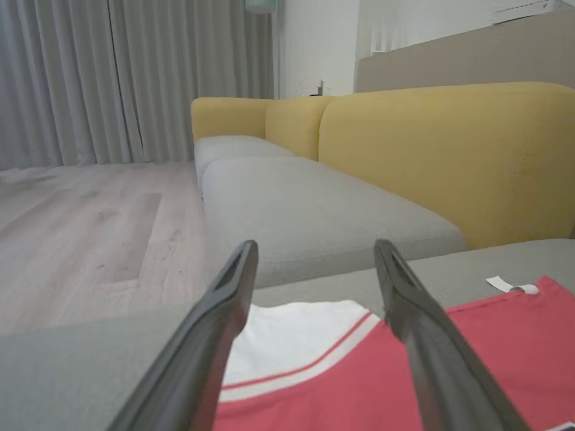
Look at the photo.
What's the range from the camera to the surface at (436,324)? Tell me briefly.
Roughly 2.6in.
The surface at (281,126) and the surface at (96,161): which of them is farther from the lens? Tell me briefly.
The surface at (96,161), by depth.
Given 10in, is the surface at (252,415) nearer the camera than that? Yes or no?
Yes
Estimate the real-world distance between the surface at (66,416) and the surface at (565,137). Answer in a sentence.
They're about 35.3in apart.
